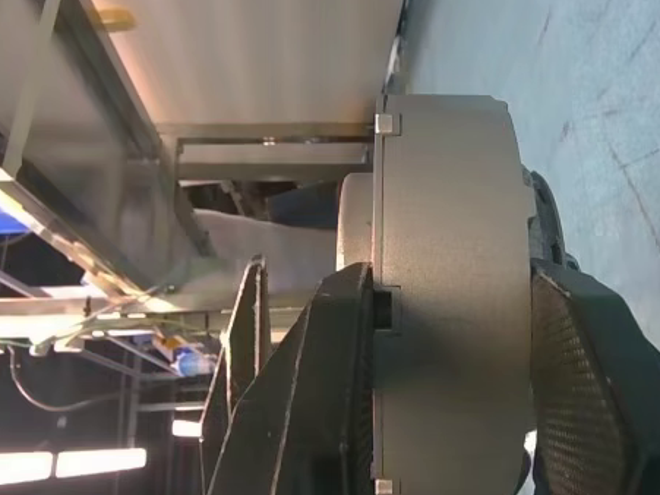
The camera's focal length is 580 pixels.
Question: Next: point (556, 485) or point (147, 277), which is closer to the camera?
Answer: It looks like point (556, 485) is nearer.

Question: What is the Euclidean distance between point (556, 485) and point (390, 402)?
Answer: It comes to 27 millimetres.

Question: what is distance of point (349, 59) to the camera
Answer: It's roughly 947 millimetres from the lens.

